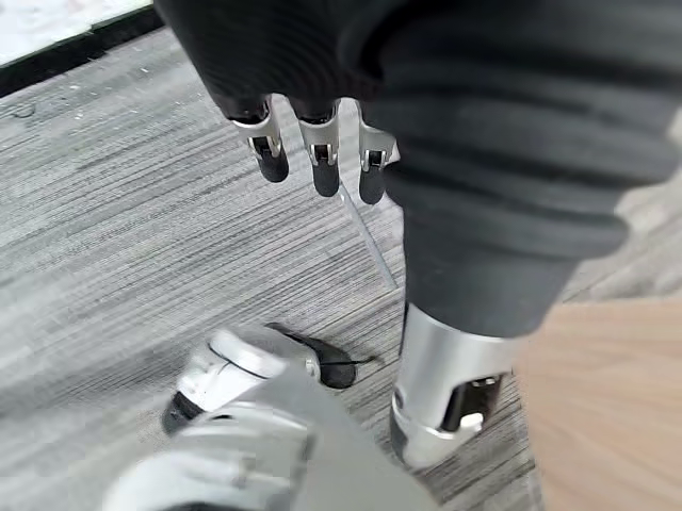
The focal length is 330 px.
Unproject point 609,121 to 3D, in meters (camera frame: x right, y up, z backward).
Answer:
(0.035, 0.020, -0.045)

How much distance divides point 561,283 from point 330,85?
63 millimetres

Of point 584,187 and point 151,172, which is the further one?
point 151,172

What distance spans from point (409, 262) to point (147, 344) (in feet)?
2.012

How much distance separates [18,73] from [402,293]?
2.560 feet

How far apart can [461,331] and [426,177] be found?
0.107 feet

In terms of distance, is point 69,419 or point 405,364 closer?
point 405,364

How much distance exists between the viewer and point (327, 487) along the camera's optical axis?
0.183m

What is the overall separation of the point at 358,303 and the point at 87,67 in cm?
63.8

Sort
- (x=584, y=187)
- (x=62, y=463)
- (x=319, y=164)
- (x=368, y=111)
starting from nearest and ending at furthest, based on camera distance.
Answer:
1. (x=584, y=187)
2. (x=368, y=111)
3. (x=319, y=164)
4. (x=62, y=463)

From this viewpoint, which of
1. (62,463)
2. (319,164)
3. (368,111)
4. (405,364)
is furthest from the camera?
(62,463)

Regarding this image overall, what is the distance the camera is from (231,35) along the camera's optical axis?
0.069 metres

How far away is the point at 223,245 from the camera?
59.4cm

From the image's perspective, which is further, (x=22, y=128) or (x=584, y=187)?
(x=22, y=128)

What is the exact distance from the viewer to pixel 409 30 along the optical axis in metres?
0.048

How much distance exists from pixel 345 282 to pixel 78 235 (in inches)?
18.07

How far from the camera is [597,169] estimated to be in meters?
0.048

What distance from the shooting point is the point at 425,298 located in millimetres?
72

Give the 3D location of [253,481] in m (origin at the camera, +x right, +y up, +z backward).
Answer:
(-0.051, -0.111, -0.179)

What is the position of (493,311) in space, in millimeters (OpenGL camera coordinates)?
(28, -7, -65)

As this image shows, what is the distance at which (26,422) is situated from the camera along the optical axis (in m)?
0.526

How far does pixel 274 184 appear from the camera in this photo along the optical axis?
0.618m

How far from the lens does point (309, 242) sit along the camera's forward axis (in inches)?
24.27
